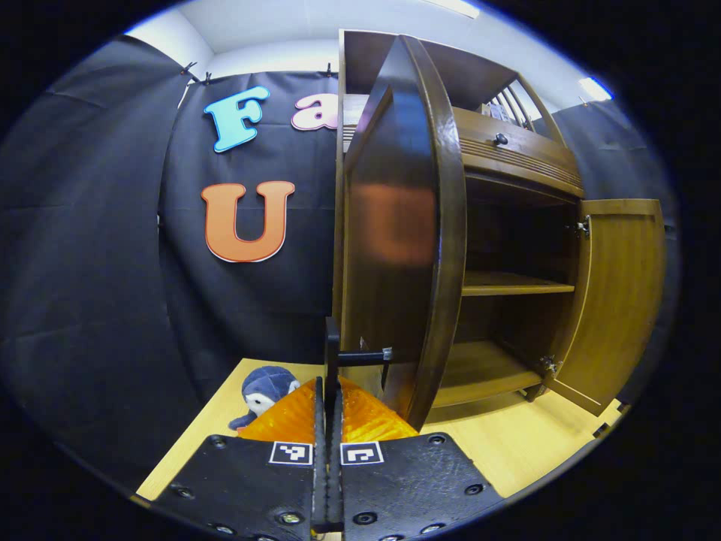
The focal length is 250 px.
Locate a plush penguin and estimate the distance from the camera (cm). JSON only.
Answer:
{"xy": [263, 385], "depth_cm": 30.0}

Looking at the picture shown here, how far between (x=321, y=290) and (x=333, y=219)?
25.9 cm

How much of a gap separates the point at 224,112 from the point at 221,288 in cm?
72.7

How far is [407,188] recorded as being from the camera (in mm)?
124

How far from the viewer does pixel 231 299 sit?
0.693 metres

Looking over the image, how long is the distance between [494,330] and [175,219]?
1131 mm

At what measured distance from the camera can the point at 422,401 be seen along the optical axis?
0.109 meters

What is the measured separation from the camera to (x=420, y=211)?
11.2 centimetres

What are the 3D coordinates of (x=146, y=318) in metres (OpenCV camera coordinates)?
(-0.599, 0.155, 0.468)

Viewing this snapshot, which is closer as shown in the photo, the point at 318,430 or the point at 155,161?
the point at 318,430

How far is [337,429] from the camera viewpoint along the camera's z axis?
7.3 cm

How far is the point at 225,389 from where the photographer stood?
1.617 ft

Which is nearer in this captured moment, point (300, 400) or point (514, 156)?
point (300, 400)

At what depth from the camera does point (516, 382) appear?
1.481ft

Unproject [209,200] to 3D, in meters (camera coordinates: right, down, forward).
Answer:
(-0.470, -0.255, 0.620)

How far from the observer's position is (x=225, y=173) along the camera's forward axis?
24.91 inches

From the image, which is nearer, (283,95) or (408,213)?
(408,213)

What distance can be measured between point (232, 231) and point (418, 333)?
2.354ft
